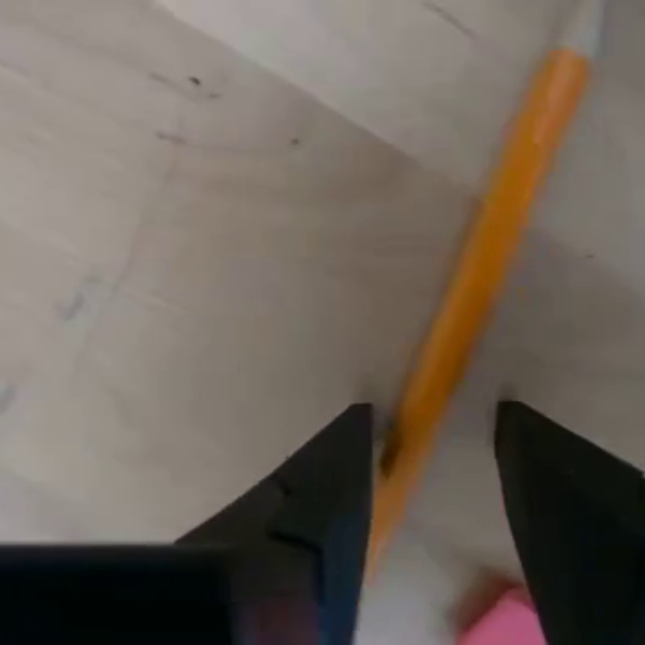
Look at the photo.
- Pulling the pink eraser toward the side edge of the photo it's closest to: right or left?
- right
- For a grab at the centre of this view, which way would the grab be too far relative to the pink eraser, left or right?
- left
